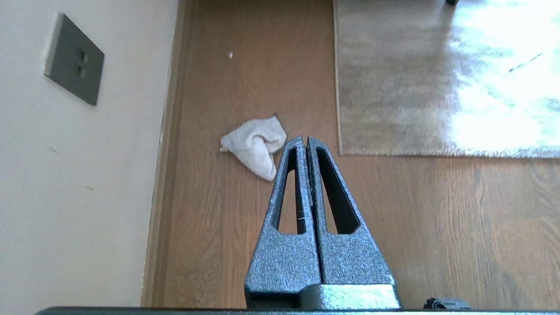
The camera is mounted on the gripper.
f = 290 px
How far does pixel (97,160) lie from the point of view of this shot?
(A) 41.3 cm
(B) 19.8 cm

(A) 41.3 cm

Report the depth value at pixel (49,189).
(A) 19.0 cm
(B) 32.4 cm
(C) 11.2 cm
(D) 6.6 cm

(B) 32.4 cm

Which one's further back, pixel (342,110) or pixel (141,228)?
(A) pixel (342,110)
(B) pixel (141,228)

(A) pixel (342,110)

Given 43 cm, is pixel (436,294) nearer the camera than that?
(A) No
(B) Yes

(A) No

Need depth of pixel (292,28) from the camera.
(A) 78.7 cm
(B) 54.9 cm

(A) 78.7 cm

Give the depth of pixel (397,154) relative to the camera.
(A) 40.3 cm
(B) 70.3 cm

(B) 70.3 cm

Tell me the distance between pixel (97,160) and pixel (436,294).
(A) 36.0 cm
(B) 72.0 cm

(B) 72.0 cm

